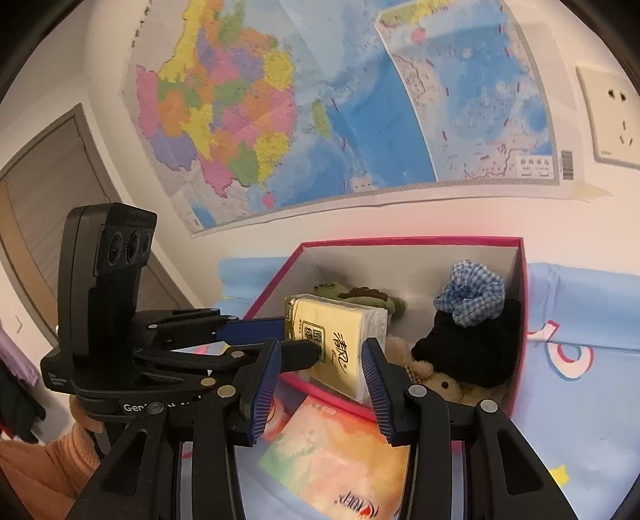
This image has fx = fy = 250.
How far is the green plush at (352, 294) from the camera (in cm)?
31.8
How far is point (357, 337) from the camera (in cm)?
12.1
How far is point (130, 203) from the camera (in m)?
1.060
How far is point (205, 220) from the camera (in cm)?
60.4
